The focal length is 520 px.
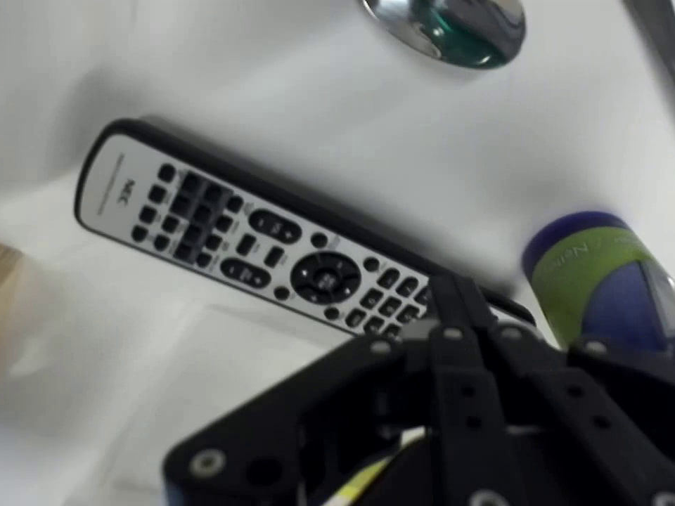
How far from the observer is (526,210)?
0.229 m

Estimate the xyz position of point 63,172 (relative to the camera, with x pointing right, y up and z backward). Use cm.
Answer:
(-11.0, 3.2, -21.1)

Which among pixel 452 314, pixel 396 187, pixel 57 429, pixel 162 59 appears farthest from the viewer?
pixel 57 429

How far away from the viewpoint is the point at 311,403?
10.0 cm

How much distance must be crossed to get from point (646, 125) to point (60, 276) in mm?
264

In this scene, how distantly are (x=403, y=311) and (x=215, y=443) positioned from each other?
15.4 cm

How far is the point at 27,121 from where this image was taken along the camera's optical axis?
19.8 centimetres

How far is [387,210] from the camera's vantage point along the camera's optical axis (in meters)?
0.227

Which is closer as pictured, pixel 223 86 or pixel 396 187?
pixel 223 86

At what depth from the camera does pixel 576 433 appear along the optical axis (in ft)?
0.278

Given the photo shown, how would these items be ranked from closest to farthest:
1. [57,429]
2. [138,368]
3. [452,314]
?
1. [452,314]
2. [138,368]
3. [57,429]

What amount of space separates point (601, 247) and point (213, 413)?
23.0 centimetres

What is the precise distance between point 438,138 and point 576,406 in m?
0.137

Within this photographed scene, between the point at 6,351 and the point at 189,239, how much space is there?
140 mm

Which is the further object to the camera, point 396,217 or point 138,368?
point 138,368

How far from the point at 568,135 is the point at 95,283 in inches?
8.68

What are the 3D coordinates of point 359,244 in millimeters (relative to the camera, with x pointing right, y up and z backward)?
(9, 4, -213)

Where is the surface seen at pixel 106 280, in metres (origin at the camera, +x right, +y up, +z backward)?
(-0.108, -0.013, -0.245)

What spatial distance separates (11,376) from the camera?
0.283 meters

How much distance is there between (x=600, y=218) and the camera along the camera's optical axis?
0.228 m

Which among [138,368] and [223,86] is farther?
[138,368]

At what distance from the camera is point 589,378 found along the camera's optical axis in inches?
3.92

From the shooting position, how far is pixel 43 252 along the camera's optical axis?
235 mm
